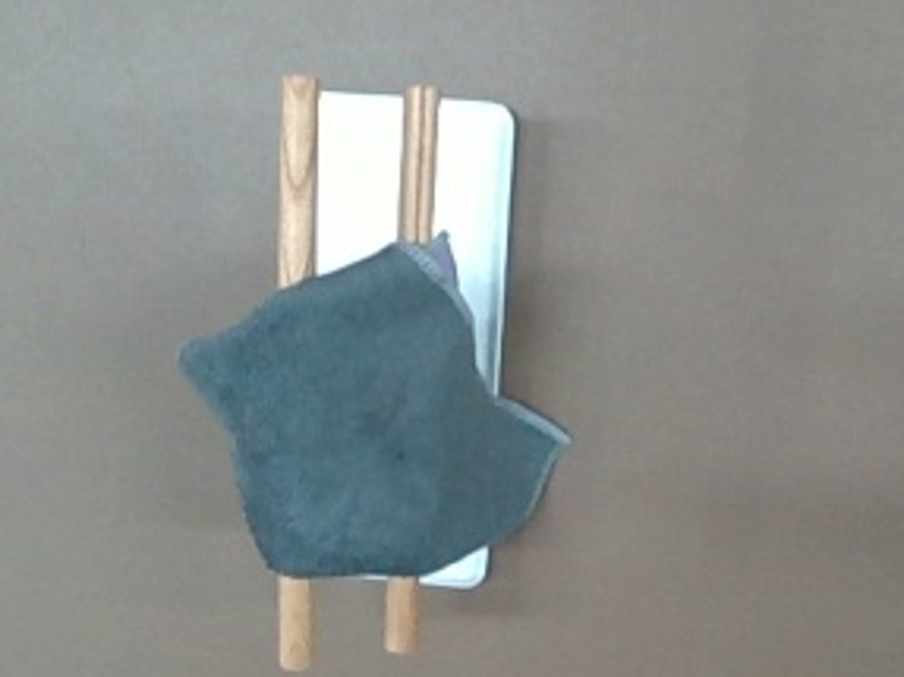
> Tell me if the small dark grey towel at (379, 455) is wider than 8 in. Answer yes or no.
no
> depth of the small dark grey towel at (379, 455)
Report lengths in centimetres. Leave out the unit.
49.6
